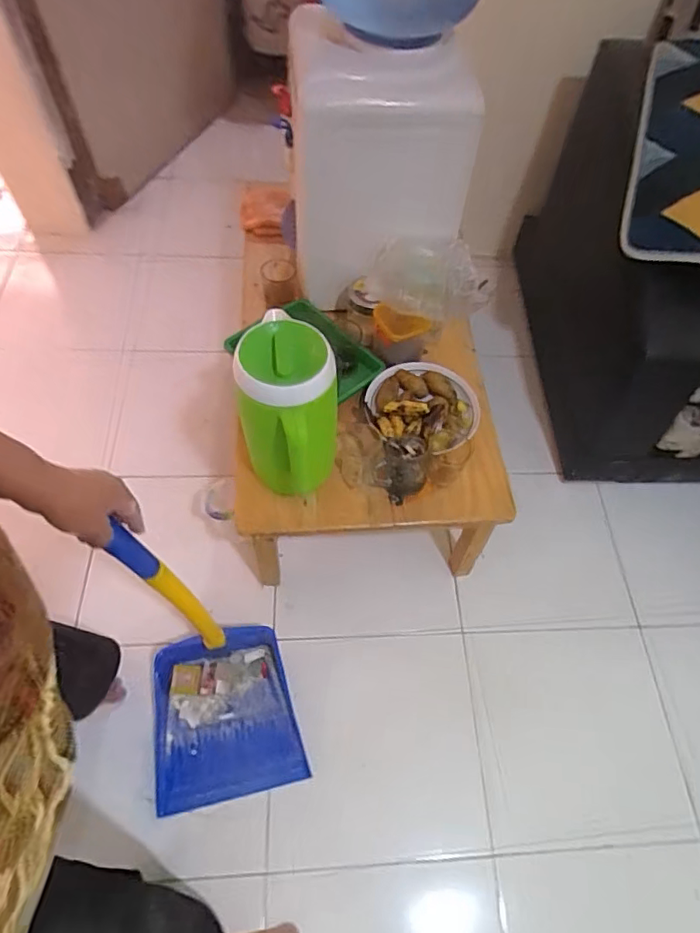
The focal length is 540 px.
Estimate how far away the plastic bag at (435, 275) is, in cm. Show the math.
Edge pixels: (363, 282), (489, 282)
Actual size: about 23.4 cm
Size in pixels = 489 - 363 = 126 px
Distance = focal length * actual size / size in pixels = 540 * 23.4 / 126 = 100.3 cm
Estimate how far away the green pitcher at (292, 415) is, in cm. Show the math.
Edge pixels: (280, 309), (288, 496)
Actual size: about 29.4 cm
Size in pixels = sqrt((288 - 280)^2 + (496 - 309)^2) = 187 px
Distance = focal length * actual size / size in pixels = 540 * 29.4 / 187 = 84.9 cm
